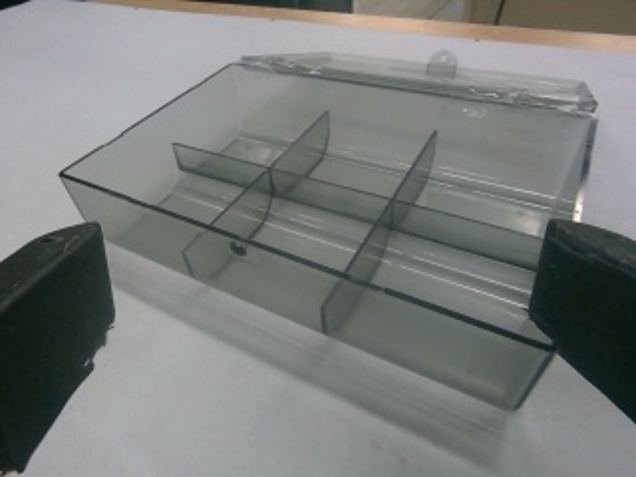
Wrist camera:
From the viewpoint of this photo, the spot at (374, 104) is 8.9 inches away.
A straight line from the box seen at (336, 229) to the spot at (352, 138) would be 2.6 inches long.
In camera coordinates, the box seen at (336, 229) has a depth of 8.0 inches.
In camera coordinates, the spot at (227, 328) has a depth of 6.5 inches.
